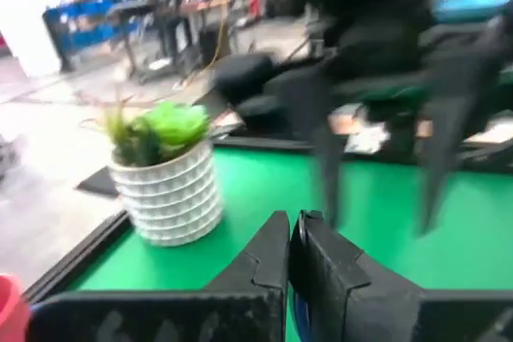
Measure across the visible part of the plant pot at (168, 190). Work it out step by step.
Actual span ≈ 12.0 cm
Opposite edges: (125, 208), (216, 187)
Span in the image = √((216 - 125)² + (208 - 187)²) = 93 px
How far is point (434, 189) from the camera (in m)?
0.12
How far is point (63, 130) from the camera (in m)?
3.33
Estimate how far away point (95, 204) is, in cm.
209.0
